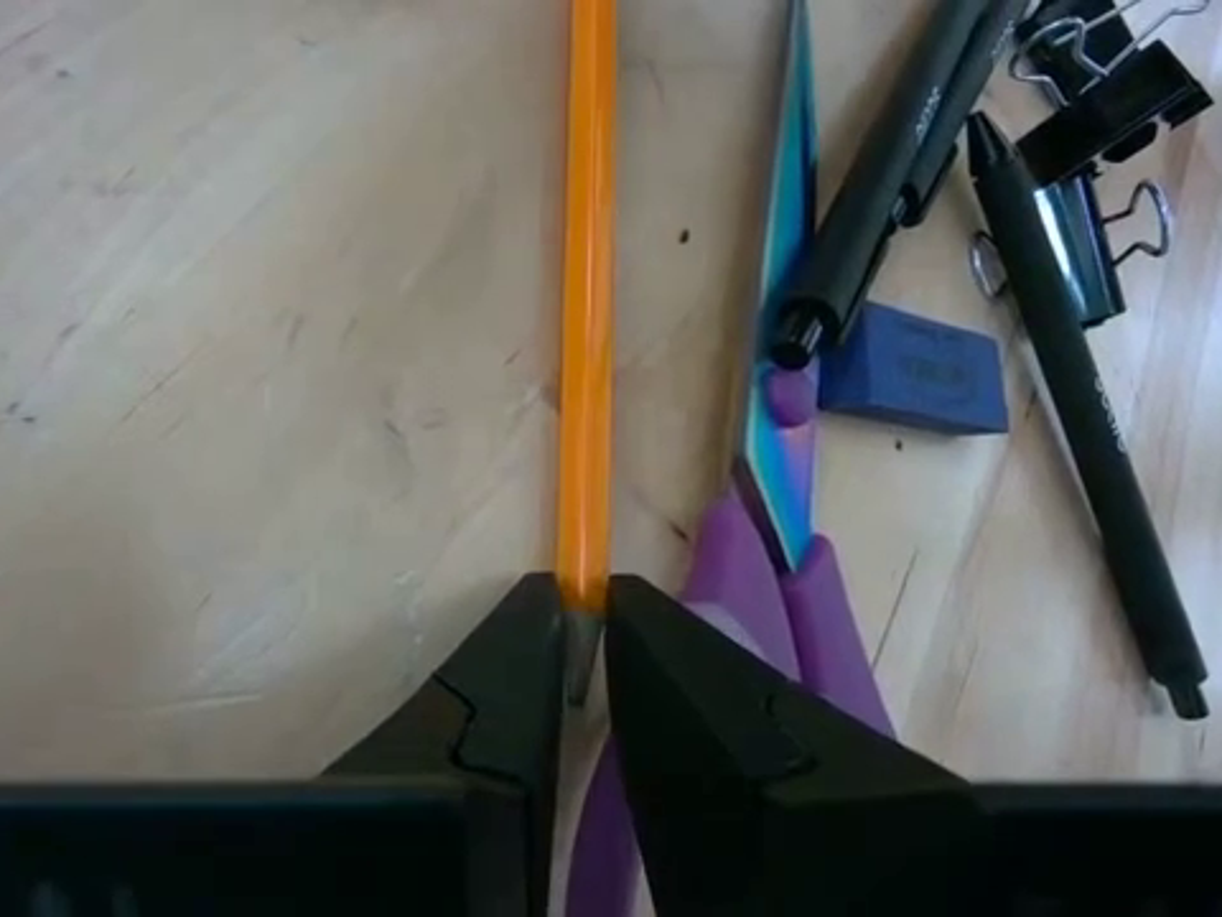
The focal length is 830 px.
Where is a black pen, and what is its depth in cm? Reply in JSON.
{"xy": [1004, 187], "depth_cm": 18.1}
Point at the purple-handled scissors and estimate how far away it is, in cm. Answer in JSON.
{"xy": [762, 589], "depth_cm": 12.6}
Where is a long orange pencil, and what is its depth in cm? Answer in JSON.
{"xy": [591, 98], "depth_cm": 12.7}
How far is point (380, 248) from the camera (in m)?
0.11
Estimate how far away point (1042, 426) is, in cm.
18.5
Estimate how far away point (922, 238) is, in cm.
17.4
